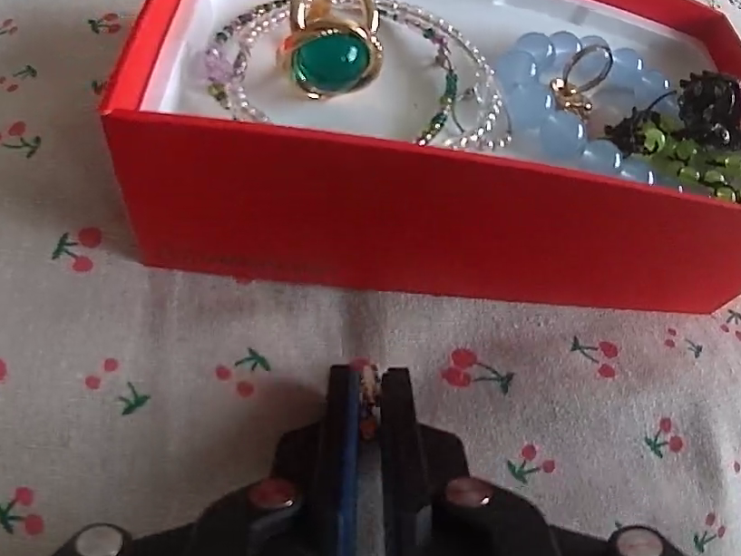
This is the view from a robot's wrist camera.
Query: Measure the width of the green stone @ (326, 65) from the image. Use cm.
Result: ~1.7 cm
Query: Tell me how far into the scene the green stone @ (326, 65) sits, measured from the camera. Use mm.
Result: ~112 mm
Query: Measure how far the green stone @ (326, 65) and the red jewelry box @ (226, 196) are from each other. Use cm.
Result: ~3.4 cm
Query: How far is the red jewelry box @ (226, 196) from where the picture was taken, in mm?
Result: ~105 mm
